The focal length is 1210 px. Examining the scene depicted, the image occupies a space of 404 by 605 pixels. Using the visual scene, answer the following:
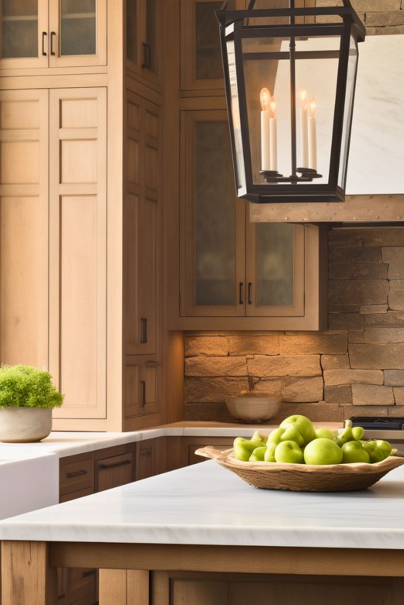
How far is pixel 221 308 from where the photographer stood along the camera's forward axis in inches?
231

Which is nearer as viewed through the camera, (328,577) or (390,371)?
(328,577)

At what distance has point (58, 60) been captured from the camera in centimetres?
539

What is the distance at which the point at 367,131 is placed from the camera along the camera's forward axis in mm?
5399

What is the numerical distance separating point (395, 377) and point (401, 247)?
636 mm

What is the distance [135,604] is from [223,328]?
3152 mm

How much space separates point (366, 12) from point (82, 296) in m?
1.94

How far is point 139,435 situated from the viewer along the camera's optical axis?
538cm

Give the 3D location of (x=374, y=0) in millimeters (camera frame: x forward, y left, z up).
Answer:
(5787, -825, 1447)

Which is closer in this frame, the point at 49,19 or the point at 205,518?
the point at 205,518

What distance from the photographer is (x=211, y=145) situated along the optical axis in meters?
5.89

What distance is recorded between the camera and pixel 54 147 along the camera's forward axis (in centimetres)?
542

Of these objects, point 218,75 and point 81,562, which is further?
point 218,75

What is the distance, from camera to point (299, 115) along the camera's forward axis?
233cm

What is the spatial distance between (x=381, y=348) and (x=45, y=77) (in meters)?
2.05

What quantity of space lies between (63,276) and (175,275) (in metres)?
0.69

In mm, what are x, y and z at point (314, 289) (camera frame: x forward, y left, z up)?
(5708, -532, 60)

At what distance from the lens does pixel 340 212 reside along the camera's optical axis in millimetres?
5390

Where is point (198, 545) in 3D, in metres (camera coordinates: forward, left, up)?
(2.32, 0.01, -0.46)

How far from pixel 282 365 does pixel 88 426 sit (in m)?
1.14

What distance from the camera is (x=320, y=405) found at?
5.97 meters
